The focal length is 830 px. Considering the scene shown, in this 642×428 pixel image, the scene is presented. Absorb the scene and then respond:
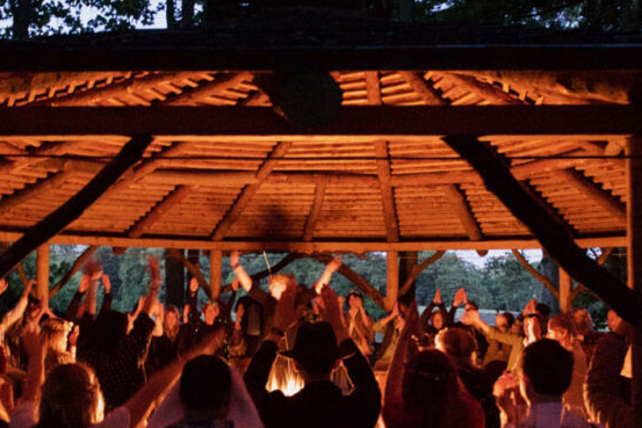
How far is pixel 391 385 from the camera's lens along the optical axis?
5.00 m

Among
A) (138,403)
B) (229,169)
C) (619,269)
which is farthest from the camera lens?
(619,269)

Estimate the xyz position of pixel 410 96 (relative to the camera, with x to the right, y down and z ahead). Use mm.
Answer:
(847, -1112, 7940)

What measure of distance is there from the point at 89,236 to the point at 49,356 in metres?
5.30

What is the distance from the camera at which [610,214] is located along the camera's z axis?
1059 centimetres

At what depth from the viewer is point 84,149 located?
8525mm

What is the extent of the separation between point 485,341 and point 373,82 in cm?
579

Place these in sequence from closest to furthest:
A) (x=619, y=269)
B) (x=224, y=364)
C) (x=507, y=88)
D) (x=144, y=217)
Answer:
(x=224, y=364) → (x=507, y=88) → (x=144, y=217) → (x=619, y=269)

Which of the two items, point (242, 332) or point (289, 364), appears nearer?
point (289, 364)

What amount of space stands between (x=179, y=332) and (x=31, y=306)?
176cm

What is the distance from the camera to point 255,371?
4.77 m

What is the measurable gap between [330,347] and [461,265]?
57.6m

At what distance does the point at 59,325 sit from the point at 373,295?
302 inches

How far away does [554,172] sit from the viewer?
1007 centimetres

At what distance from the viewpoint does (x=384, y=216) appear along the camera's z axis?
11.6 metres

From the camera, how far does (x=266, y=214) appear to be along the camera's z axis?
1190 centimetres

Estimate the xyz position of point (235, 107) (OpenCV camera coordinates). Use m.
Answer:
(-0.52, -0.65, 5.06)

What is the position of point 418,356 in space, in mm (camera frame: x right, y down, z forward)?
(495, 726, 4254)

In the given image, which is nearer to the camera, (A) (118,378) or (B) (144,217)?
(A) (118,378)

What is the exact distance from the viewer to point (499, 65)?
444cm

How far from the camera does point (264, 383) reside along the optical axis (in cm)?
479

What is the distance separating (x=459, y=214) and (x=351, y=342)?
283 inches

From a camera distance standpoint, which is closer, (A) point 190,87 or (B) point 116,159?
(B) point 116,159
